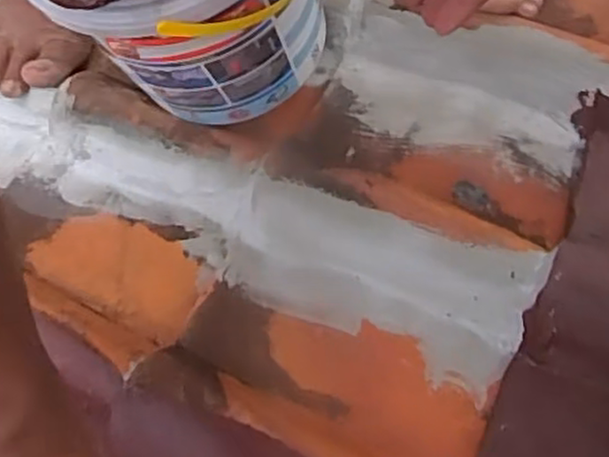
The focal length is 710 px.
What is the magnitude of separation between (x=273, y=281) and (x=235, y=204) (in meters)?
0.076

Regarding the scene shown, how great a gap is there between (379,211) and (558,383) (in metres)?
0.171

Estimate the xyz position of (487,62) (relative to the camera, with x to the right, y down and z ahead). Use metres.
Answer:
(0.156, -0.141, 0.575)

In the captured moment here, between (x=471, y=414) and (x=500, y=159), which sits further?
(x=500, y=159)

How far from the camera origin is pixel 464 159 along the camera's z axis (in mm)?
564

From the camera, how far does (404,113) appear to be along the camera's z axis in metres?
0.590

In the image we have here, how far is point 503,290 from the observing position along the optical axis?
492 mm

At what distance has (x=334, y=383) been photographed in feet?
1.710

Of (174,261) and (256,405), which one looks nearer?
(256,405)

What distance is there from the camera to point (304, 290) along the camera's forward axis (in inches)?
21.75

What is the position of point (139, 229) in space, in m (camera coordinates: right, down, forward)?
(-0.136, -0.002, 0.624)

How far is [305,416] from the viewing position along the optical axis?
0.503 meters

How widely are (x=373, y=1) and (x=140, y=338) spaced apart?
1.123ft

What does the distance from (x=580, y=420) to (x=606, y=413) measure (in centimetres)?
1.8

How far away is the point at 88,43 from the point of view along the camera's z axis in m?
0.694

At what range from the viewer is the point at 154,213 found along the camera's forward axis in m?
0.629

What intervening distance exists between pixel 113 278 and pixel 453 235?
280 mm

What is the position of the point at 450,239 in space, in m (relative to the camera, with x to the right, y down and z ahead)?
(0.107, 0.007, 0.503)

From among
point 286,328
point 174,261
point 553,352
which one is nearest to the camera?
point 553,352

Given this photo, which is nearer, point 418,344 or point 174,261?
point 418,344

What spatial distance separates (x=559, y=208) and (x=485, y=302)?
0.329 feet

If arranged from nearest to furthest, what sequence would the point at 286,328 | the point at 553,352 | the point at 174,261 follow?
1. the point at 553,352
2. the point at 286,328
3. the point at 174,261

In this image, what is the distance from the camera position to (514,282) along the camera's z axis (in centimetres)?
48.7
